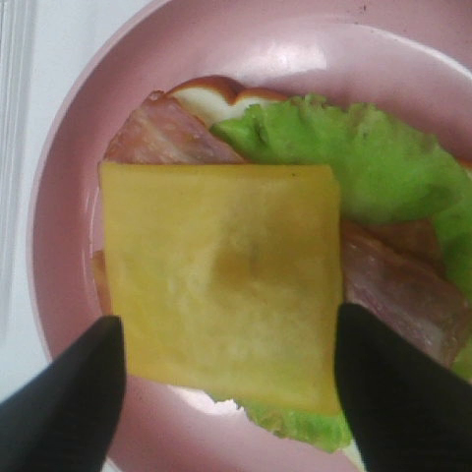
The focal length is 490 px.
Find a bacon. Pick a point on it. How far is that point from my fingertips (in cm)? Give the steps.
Where the fingertips would meet: at (220, 345), depth ≈ 12.0 cm
Bacon: at (159, 133), depth ≈ 16.7 cm
Forward = object depth − fingertip depth = 16.7 − 12.0 = 4.7 cm
Right of the fingertips ≈ -2.1 cm
Down from the fingertips ≈ -6.0 cm
Total distance = √(forward² + right² + down²) = √(4.7² + (-2.1)² + (-6.0)²) = 7.9 cm
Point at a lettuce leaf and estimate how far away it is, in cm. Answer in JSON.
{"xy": [391, 167], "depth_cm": 14.4}
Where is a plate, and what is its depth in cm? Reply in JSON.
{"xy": [446, 64], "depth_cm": 15.2}
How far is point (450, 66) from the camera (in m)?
0.151
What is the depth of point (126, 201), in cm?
17.0
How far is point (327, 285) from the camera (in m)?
0.147
